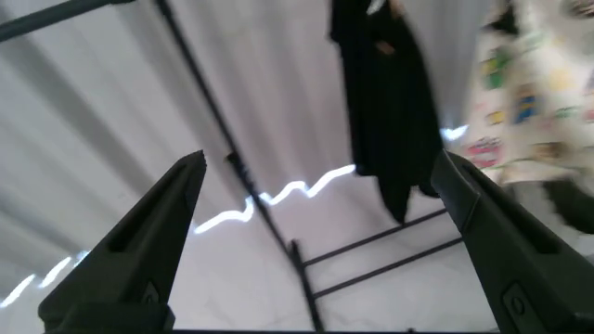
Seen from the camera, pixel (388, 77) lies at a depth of 0.56 m.
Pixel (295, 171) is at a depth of 1.46 m.
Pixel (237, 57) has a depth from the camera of 1.04 m.
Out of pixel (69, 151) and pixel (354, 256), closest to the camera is pixel (69, 151).
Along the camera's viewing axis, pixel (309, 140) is 1.38 m out.
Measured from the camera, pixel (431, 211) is 1.31 m away.
